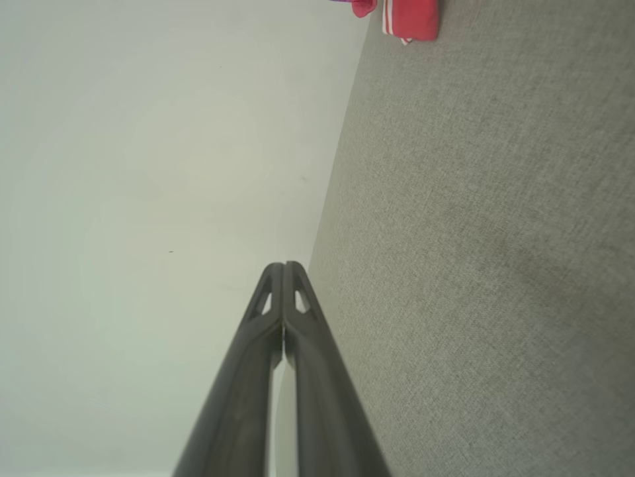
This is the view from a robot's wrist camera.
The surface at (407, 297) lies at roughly 227 millimetres from the camera.
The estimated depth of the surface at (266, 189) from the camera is 608 millimetres.
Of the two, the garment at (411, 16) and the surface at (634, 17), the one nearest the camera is the surface at (634, 17).
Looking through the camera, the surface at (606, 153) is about 122 millimetres away.
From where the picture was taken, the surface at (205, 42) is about 504 millimetres away.
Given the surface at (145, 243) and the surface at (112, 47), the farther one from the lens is the surface at (145, 243).
